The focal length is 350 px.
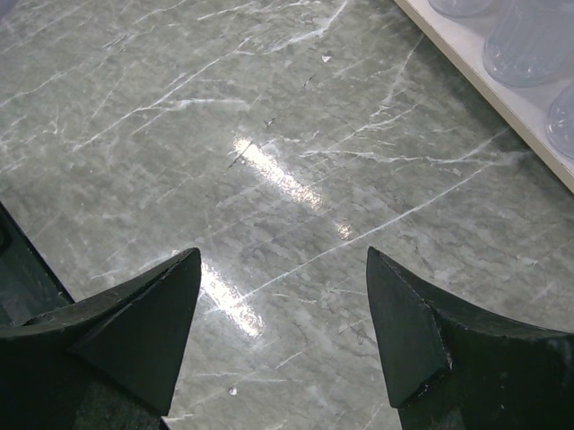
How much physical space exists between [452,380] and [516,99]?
31.0cm

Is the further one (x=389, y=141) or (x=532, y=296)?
(x=389, y=141)

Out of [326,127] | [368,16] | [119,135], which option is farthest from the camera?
[119,135]

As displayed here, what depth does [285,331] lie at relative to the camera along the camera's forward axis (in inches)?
13.89

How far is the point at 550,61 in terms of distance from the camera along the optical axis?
29.3 cm

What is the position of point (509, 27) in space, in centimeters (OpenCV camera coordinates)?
(17.6, -15.2, 28.5)

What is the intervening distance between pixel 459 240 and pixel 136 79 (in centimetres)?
45.1

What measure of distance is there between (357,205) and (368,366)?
15.7 centimetres

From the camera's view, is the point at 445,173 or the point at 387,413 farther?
the point at 445,173

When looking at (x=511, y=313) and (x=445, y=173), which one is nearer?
(x=511, y=313)

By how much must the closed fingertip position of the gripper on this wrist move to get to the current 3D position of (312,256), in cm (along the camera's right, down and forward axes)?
(2.5, 2.6, 21.7)

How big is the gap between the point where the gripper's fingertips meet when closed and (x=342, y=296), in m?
0.218

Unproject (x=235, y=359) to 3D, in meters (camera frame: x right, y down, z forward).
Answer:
(-0.059, 0.149, 0.356)

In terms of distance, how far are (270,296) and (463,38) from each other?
0.309 m

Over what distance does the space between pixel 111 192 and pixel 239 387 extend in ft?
0.918

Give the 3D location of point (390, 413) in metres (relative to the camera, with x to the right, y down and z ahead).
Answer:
(0.087, 0.181, 0.316)

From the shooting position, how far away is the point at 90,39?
20.34 inches

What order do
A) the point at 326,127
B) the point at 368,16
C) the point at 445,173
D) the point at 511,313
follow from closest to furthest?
1. the point at 511,313
2. the point at 445,173
3. the point at 326,127
4. the point at 368,16

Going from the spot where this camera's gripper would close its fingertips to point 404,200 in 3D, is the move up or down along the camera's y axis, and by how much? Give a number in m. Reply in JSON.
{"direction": "up", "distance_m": 0.032}

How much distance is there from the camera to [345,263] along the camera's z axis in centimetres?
35.7

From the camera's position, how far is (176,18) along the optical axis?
491 millimetres

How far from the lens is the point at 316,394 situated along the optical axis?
332mm

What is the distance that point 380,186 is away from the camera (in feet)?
1.213

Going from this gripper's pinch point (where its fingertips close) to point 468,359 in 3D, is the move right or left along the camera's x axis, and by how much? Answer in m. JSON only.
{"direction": "right", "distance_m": 0.035}

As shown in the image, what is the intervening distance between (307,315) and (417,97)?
263mm

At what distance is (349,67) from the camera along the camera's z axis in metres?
0.413

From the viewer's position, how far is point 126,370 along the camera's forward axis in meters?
0.085
